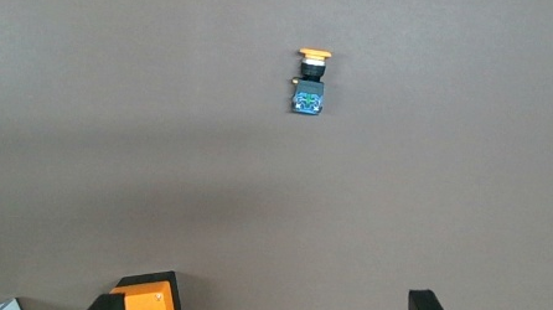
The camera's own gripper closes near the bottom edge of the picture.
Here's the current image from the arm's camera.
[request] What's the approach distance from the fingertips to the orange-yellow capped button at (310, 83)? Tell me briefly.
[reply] 42.0 cm from the fingertips.
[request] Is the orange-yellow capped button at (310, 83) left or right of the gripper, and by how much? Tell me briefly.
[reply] From here, 2.8 cm to the right.
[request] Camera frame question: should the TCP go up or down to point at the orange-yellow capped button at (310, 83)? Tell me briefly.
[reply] The gripper should go up.
